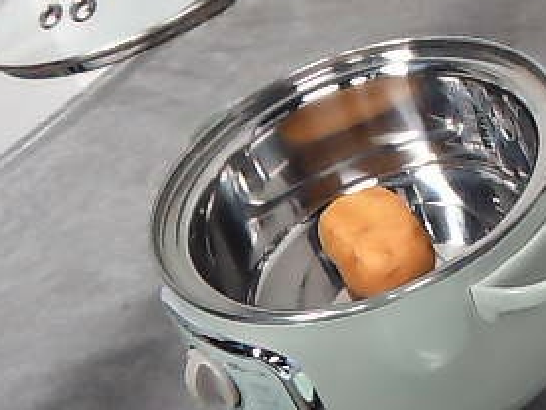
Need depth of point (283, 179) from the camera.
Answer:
0.587 meters
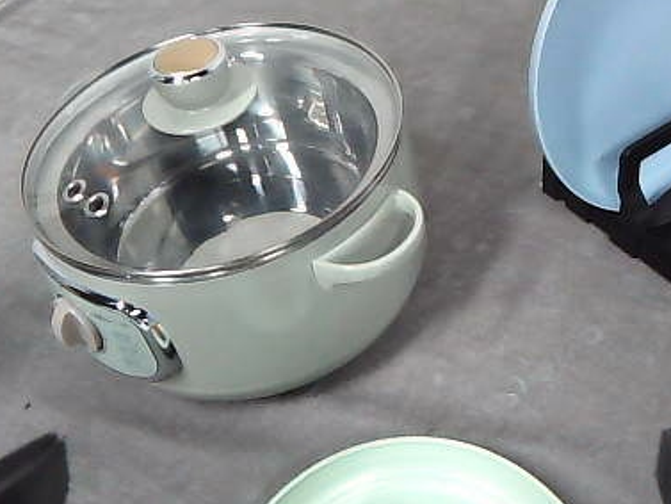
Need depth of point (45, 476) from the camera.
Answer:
0.101 meters
